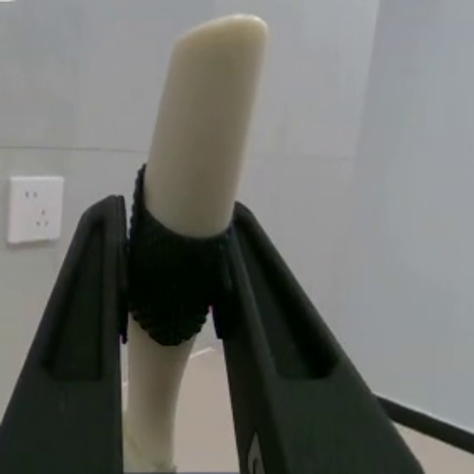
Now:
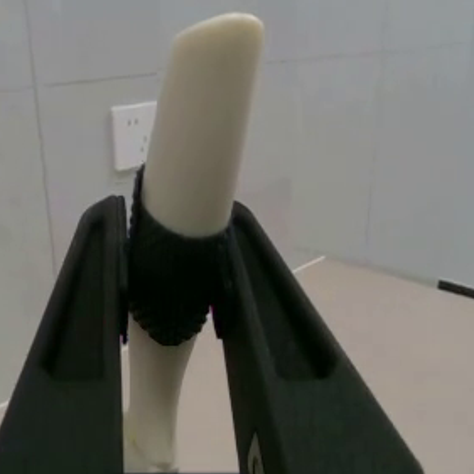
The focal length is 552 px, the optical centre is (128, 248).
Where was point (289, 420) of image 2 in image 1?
on the gripper
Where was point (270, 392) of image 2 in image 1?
on the gripper
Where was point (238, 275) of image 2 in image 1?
on the gripper
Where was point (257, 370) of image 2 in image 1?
on the gripper
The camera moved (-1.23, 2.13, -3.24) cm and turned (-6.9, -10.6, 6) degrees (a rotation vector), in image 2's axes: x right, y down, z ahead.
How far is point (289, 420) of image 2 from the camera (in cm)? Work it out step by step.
In image 1: it moves with the camera, so can't triangulate
Estimated depth ≈ 6.9 cm
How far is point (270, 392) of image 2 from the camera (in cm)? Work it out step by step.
In image 1: it moves with the camera, so can't triangulate
Estimated depth ≈ 7.3 cm
